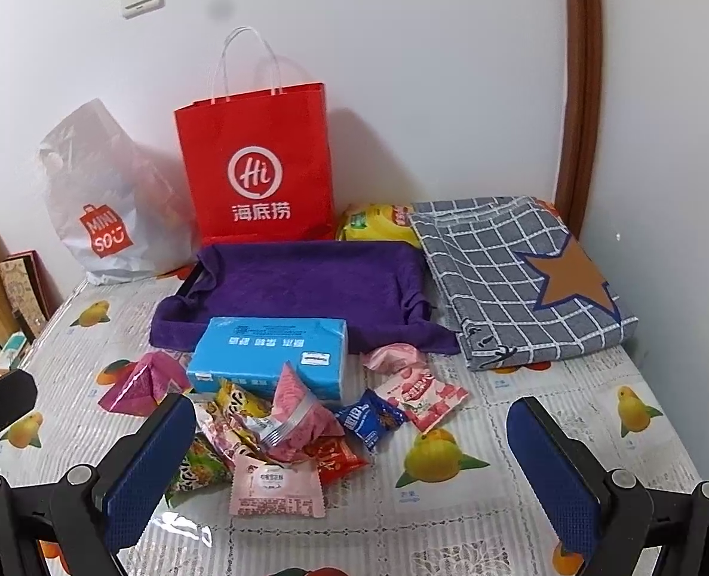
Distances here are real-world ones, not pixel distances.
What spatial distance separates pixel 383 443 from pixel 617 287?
0.52m

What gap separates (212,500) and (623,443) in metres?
0.41

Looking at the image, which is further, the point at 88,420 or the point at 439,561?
the point at 88,420

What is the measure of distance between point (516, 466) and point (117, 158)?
0.65 meters

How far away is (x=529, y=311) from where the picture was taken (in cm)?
43.9

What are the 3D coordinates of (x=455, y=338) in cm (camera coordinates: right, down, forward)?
(12.1, 6.0, 42.7)

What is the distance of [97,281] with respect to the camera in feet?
1.85

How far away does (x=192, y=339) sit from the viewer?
0.42 meters

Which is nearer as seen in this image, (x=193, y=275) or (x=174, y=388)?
(x=174, y=388)

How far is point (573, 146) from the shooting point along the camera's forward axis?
1.915ft

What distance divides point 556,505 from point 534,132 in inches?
27.99

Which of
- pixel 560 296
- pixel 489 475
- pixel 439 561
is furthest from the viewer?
pixel 560 296

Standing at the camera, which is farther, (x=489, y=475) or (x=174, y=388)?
(x=174, y=388)

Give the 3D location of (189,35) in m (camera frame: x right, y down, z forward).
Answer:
(-0.288, -0.445, 0.487)

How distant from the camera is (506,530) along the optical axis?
0.781 ft

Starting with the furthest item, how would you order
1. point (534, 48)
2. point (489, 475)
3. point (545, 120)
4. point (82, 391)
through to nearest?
1. point (545, 120)
2. point (534, 48)
3. point (82, 391)
4. point (489, 475)

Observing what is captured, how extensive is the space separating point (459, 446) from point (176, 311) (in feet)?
1.26

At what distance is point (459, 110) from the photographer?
1.940ft

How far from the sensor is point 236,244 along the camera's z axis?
58.4cm

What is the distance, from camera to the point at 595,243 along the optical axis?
0.61 meters

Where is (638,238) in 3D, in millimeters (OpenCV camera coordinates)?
(475, -84, 478)

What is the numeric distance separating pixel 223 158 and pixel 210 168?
2.7cm

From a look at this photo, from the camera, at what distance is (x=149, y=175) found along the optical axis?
51.9cm
